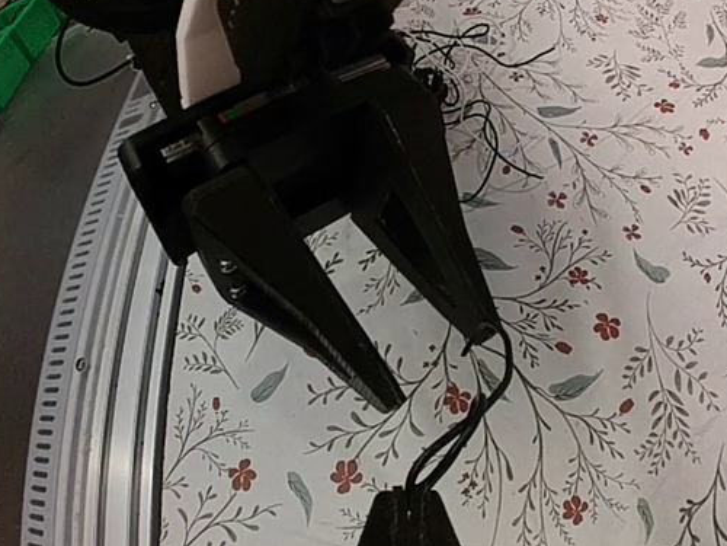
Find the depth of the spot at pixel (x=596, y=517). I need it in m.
Maybe 0.212m.
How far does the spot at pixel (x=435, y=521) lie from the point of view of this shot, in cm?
It's 7.9cm away.
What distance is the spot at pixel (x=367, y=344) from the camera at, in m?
Roughly 0.132m from the viewpoint.
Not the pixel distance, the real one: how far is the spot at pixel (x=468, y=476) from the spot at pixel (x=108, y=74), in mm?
That's roughly 590mm.
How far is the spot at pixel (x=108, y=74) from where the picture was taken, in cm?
The spot at pixel (x=108, y=74) sits about 53.1cm away.
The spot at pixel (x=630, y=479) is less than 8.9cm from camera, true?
no
